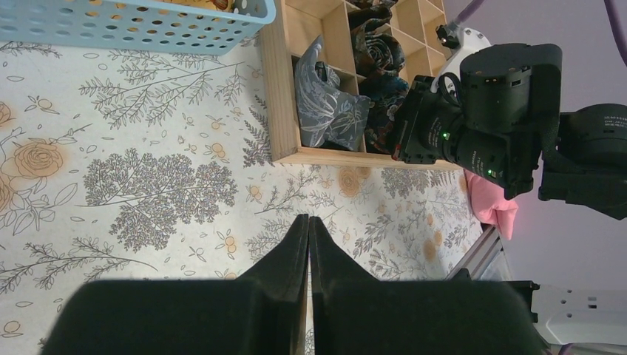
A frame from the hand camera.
Q1. Tell me if the spot at pixel (84, 154) is farther away than the spot at pixel (339, 24).
A: No
B: Yes
A1. A

Q2. Tell me if the fern-printed table near (148, 185) is farther away than the spot at pixel (286, 263).
A: No
B: Yes
A2. B

Q3. Tell me if the spot at pixel (267, 86) is farther away than the light blue plastic basket near (133, 29).
A: No
B: Yes
A3. B

